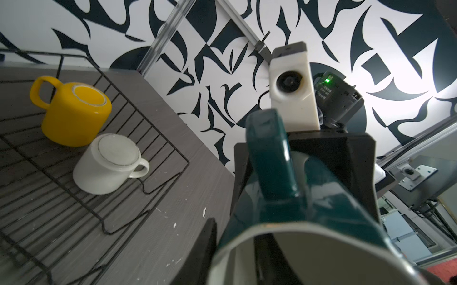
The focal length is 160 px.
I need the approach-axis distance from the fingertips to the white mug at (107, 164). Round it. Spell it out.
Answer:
Sixteen centimetres.
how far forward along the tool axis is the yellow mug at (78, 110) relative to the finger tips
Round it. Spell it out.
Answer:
Twenty-one centimetres.
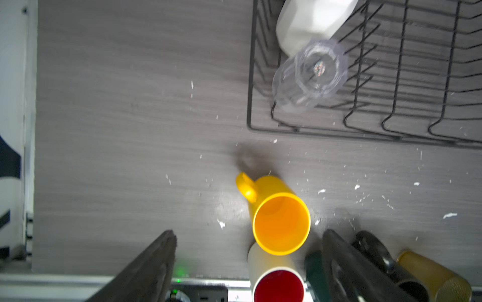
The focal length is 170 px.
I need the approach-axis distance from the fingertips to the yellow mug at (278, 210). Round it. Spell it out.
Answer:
Sixteen centimetres.
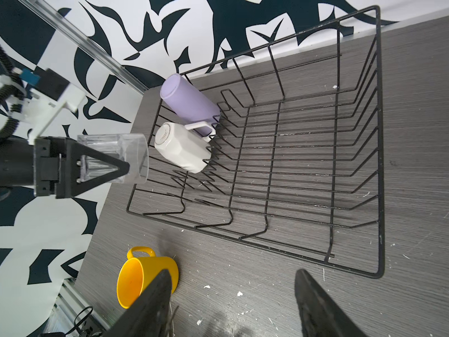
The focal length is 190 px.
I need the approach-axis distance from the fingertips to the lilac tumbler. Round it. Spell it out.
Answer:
Thirty-five centimetres.
